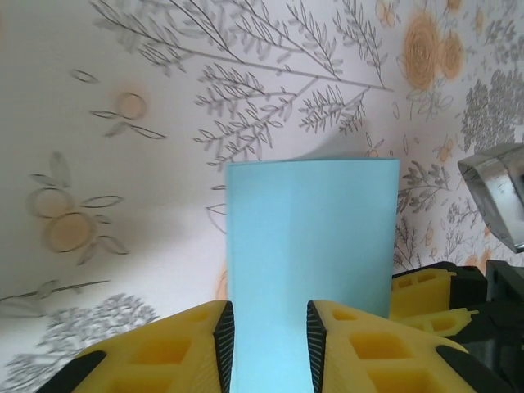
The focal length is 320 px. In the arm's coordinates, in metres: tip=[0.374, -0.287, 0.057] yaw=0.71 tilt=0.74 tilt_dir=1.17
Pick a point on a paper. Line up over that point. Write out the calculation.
Paper: at (311, 222)
Where the gripper would land: (204, 273)
Offset right in the picture ≈ 0.054 m
Offset up in the picture ≈ 0.013 m
Picture right, in the arm's axes = (cos(yaw), sin(yaw)) = (cos(0.71), sin(0.71)) = (0.758, 0.652)
Picture up, in the arm's axes = (-sin(yaw), cos(yaw)) = (-0.652, 0.758)
Move = offset right * picture right + offset up * picture up = 0.054 * (0.758, 0.652) + 0.013 * (-0.652, 0.758) = (0.032, 0.045) m
Goal = tip + move = (0.374, -0.287) + (0.032, 0.045) = (0.406, -0.242) m
Length of the move = sqrt(0.032^2 + 0.045^2) = 0.055 m
Already lined up (within 0.02 m)? 0.055 >= 0.02, so no
